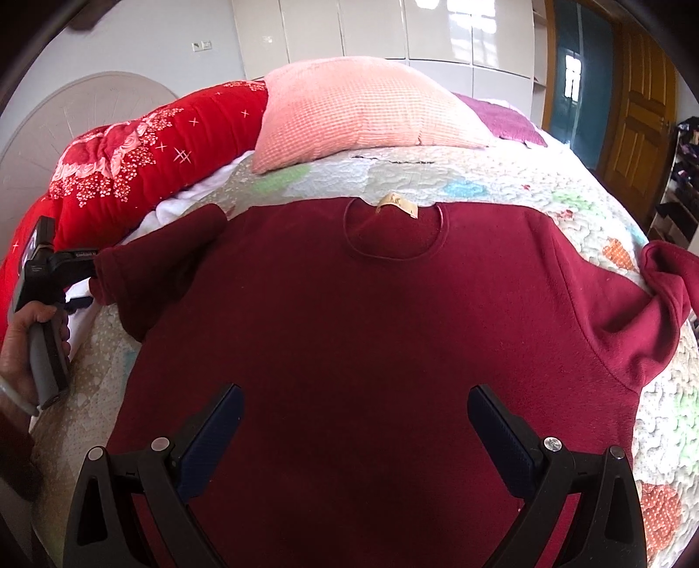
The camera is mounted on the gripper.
estimated depth of pixel [323, 450] (mm) ... 120
closer one (pixel [266, 271], pixel [376, 521]) ... pixel [376, 521]
viewer distance to pixel [495, 410] (mm) ... 84
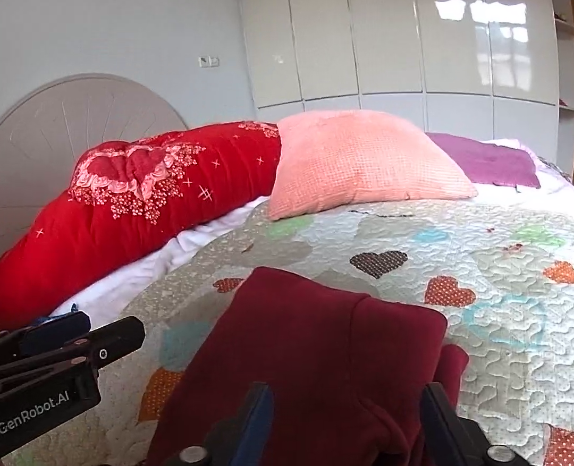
estimated depth of pixel [335, 228] (mm) ... 560
closer one (pixel [551, 298], pixel [180, 239]) ... pixel [551, 298]
viewer distance to pixel [326, 55] (mm) ... 2008
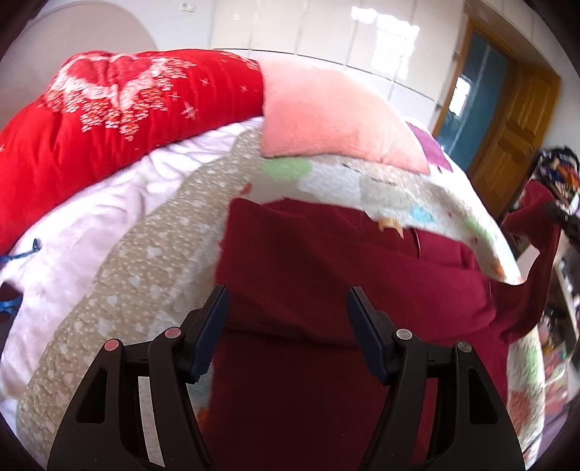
estimated depth of pixel [408, 342] (mm) ... 68
closer one (pixel [288, 282], pixel [450, 113]) ... pixel [288, 282]
viewer distance to pixel [127, 271] (mm) ... 182
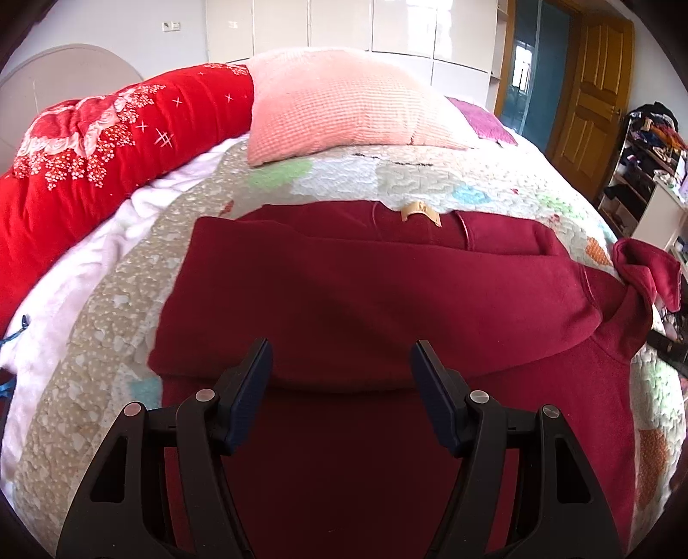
estimated depth of pixel [381, 107] (mm) ... 341
closer one (pixel [302, 374], pixel [407, 213]) ... pixel [302, 374]
viewer distance to pixel [283, 453] (mm) ... 111
